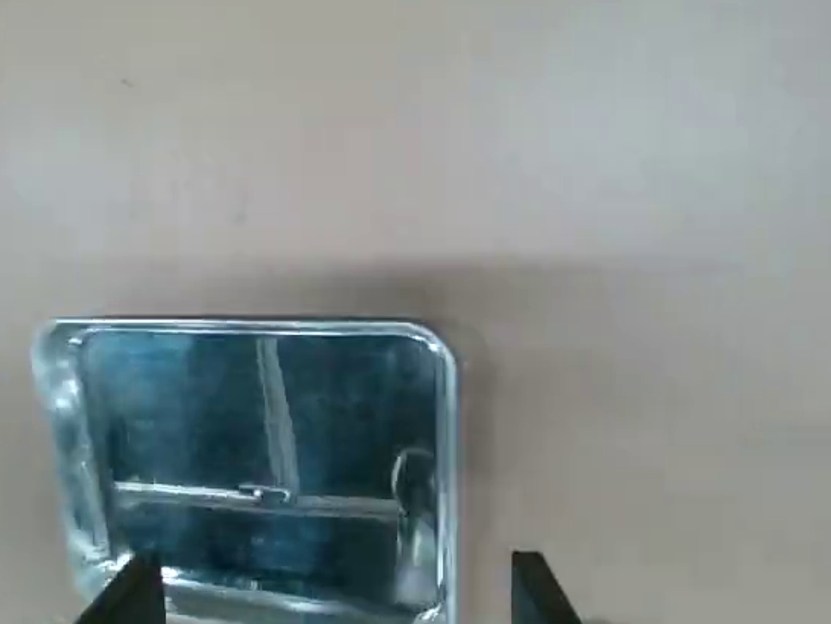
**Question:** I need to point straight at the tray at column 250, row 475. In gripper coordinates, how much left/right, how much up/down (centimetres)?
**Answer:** 7.2 cm left, 5.2 cm down

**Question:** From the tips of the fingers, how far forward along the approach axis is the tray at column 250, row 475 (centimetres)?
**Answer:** 21.8 cm

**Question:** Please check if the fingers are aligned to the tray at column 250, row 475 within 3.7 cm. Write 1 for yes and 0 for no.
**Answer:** 0

